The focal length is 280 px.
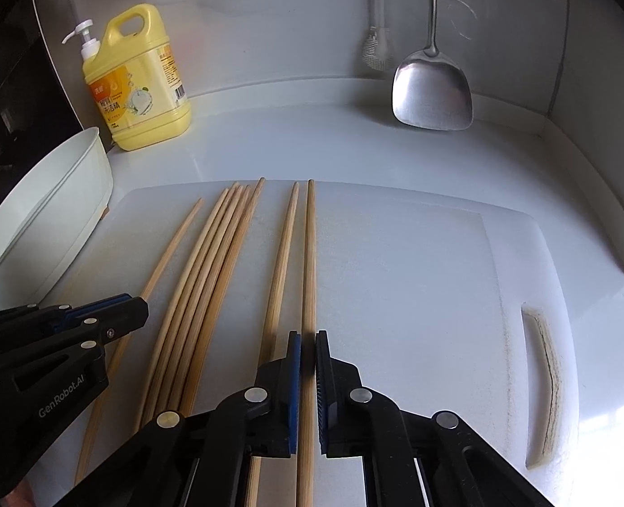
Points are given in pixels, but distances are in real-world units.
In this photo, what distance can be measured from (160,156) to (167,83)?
0.345ft

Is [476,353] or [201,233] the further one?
[201,233]

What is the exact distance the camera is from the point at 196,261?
0.167 meters

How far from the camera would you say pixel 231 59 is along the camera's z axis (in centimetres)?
31.6

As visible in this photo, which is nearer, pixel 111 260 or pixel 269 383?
pixel 269 383

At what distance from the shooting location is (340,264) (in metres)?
0.160

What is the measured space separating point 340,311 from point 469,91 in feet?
0.944

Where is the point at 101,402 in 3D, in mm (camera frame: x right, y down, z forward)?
(-120, 81, 106)

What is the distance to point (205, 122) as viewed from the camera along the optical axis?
35.9cm

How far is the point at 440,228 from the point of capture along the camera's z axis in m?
0.172

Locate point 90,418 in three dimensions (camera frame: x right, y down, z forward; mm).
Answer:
(-128, 91, 98)

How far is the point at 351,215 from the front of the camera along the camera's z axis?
18.5cm

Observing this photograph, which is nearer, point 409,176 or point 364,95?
point 409,176

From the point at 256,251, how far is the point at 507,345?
0.520ft

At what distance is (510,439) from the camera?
8.6cm

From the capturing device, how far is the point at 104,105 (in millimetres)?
275

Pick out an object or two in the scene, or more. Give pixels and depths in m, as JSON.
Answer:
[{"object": "neighbour stick", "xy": [280, 263], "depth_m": 0.160}]

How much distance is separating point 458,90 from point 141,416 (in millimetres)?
389
